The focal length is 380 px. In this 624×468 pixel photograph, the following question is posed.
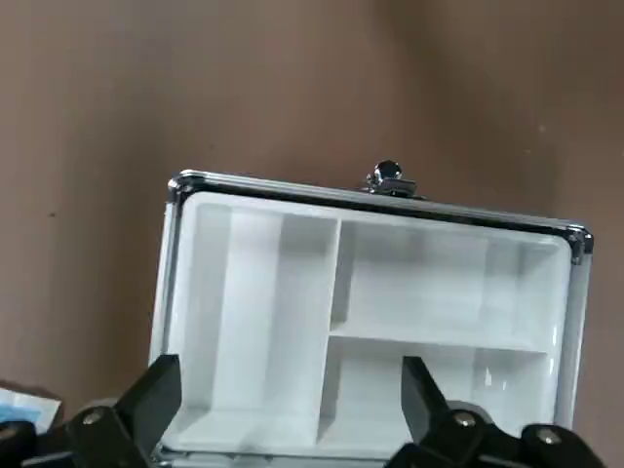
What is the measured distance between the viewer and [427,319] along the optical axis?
0.253m

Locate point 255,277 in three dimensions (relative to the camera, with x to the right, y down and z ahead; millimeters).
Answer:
(-37, 24, 242)

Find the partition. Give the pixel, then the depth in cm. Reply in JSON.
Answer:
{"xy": [410, 311], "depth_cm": 25.2}

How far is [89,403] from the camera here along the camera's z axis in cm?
30.5

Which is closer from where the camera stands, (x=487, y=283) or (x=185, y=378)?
(x=185, y=378)

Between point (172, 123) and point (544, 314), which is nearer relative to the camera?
point (544, 314)

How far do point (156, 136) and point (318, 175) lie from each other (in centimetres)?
13.8

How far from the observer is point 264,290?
24.3 cm

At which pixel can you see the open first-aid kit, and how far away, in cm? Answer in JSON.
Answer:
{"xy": [370, 322], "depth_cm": 24.9}

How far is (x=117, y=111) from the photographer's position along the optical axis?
1.006 feet

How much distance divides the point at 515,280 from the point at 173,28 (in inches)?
13.05

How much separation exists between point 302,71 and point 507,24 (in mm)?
198

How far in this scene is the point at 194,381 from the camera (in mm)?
229

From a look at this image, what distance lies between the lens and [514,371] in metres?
0.257

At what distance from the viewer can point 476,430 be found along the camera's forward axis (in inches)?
3.59

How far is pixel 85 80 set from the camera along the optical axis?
0.303 m

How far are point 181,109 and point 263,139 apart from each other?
72mm

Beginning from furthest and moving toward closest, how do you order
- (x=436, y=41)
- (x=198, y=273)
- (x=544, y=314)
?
(x=436, y=41) → (x=544, y=314) → (x=198, y=273)

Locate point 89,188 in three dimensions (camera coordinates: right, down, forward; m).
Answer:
(-0.182, -0.041, 0.305)
